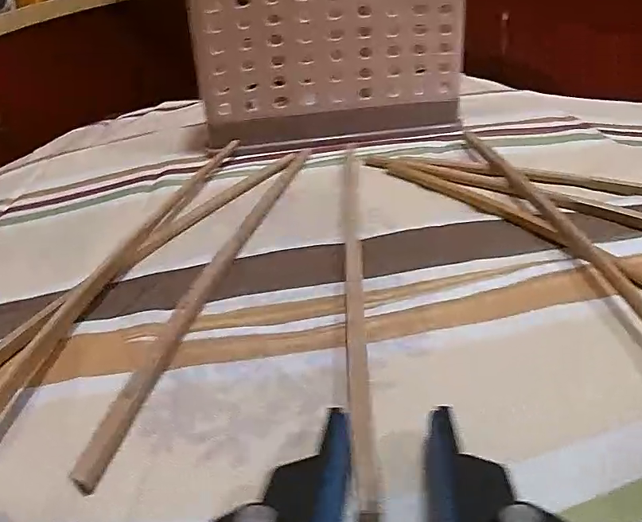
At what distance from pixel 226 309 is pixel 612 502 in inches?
5.74

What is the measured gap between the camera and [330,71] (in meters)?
0.30

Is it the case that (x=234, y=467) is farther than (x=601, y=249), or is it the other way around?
(x=601, y=249)

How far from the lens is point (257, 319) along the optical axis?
17.7 cm

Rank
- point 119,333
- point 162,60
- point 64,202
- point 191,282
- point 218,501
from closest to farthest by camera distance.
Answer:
point 218,501, point 119,333, point 191,282, point 64,202, point 162,60

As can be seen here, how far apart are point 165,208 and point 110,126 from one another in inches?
13.64

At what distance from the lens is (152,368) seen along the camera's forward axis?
0.520ft

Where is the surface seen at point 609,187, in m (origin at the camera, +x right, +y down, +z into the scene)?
(0.162, -0.045, 0.242)

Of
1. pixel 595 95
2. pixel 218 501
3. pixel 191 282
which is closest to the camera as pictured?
pixel 218 501

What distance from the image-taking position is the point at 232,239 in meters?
0.22

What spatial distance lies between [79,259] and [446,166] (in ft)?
0.69

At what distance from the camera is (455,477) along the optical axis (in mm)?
88

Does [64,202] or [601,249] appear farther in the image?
[64,202]

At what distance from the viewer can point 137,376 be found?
0.508 ft

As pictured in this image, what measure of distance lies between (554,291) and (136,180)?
265 mm

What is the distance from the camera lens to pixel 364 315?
0.17 metres

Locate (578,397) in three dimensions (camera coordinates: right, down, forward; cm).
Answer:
(7.7, 4.0, 12.8)

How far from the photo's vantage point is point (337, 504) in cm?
8.9

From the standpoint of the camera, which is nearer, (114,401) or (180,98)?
(114,401)

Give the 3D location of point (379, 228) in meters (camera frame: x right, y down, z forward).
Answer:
(0.027, -0.015, 0.224)

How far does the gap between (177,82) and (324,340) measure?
0.91 metres

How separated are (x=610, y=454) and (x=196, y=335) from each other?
14.2 cm

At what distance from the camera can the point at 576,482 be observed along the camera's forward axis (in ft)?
0.34
